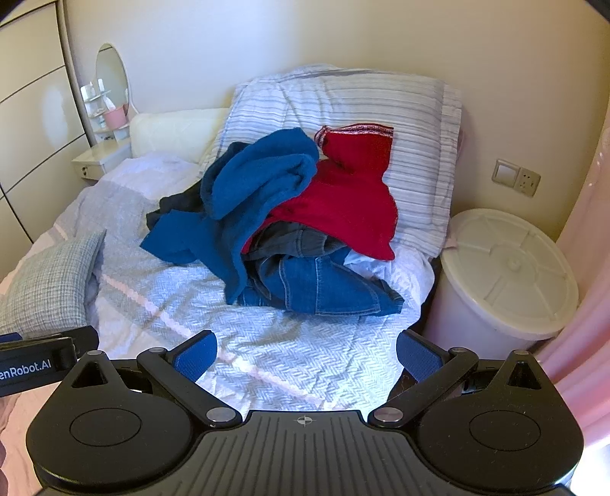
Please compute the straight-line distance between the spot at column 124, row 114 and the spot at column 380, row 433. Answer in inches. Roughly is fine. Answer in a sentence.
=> Measured in 3D, the distance from the spot at column 124, row 114 to the spot at column 380, row 433 is 71 inches.
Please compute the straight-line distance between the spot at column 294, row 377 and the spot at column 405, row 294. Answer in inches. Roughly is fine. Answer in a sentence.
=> Measured in 3D, the distance from the spot at column 294, row 377 to the spot at column 405, row 294 is 12 inches.
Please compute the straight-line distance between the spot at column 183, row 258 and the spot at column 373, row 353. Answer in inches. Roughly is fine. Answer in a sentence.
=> Measured in 3D, the distance from the spot at column 183, row 258 to the spot at column 373, row 353 is 19 inches.
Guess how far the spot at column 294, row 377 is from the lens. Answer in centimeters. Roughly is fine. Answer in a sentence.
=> Relative to the camera, the spot at column 294, row 377 sits at a depth of 48 centimeters.
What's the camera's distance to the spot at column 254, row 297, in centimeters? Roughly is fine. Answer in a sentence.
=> Relative to the camera, the spot at column 254, row 297 sits at a depth of 59 centimeters.
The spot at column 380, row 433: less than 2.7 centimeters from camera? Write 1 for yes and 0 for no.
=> 0
